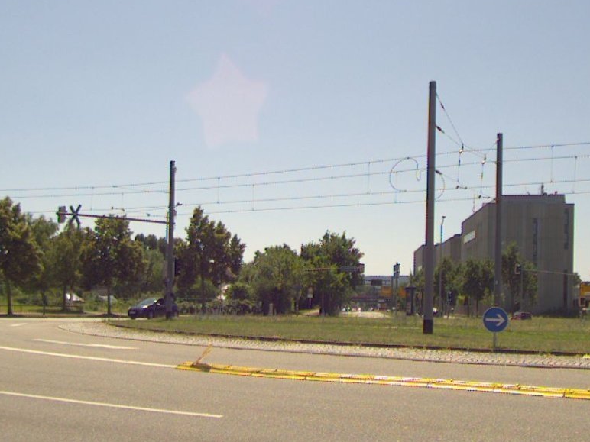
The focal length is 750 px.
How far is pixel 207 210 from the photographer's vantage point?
7372 cm

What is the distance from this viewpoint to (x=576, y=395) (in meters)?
10.5

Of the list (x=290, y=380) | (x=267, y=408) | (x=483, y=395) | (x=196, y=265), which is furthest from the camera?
(x=196, y=265)

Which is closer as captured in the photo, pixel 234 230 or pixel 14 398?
pixel 14 398

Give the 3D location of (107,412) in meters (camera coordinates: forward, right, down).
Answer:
(8.24, -2.12, 2.07)

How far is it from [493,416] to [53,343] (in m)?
12.2

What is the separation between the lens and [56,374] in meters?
11.6

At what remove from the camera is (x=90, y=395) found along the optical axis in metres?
9.50

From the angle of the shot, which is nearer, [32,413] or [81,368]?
[32,413]

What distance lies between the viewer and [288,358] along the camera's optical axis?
1464cm

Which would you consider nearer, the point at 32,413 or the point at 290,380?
the point at 32,413

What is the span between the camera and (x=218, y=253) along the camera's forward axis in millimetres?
74416

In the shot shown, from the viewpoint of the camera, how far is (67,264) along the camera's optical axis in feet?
241

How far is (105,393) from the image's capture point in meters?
9.54

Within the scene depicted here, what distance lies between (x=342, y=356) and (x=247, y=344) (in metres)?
3.34

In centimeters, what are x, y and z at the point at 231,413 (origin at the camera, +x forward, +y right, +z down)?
(837, -73, 210)

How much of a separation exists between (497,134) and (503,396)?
2651 cm

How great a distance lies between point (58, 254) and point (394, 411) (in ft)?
224

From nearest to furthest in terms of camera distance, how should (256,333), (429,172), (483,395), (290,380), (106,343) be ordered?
(483,395) < (290,380) < (106,343) < (256,333) < (429,172)

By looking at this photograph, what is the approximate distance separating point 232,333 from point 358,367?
308 inches

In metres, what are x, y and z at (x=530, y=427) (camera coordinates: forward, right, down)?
(7.97, 2.48, 2.11)

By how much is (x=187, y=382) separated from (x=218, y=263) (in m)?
66.0

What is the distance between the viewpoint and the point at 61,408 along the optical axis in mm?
8621
